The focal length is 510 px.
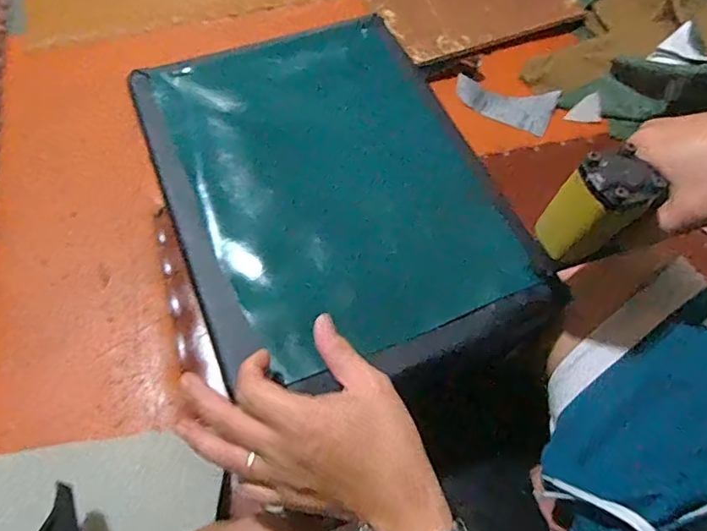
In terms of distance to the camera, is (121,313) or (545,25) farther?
(545,25)

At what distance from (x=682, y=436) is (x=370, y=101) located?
413 mm

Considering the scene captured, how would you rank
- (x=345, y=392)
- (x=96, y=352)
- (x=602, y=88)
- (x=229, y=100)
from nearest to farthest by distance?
(x=345, y=392), (x=229, y=100), (x=96, y=352), (x=602, y=88)

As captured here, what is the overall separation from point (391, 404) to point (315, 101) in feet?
1.060

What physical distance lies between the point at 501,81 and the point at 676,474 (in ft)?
2.498

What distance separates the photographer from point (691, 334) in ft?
1.474

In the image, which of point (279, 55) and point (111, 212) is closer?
point (279, 55)

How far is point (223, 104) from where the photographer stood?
504 mm

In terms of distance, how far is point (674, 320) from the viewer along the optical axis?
0.456m

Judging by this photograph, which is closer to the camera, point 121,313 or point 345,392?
point 345,392

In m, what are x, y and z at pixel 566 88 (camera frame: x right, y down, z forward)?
(0.416, -0.349, 0.986)

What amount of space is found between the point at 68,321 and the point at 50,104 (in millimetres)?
410

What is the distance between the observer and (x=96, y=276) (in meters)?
0.728

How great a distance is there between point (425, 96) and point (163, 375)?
49.7 cm

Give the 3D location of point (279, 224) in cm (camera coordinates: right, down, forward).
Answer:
(-6.9, -3.8, 46.1)

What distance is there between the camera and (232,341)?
0.408 metres

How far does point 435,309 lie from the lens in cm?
44.6

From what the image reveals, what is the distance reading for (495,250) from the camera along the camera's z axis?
1.541 feet

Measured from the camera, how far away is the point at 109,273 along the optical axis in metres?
0.731

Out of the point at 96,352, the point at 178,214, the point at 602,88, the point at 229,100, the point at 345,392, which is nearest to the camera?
the point at 345,392

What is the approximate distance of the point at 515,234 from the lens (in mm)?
475

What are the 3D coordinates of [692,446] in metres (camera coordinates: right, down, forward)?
(0.276, 0.146, 0.433)
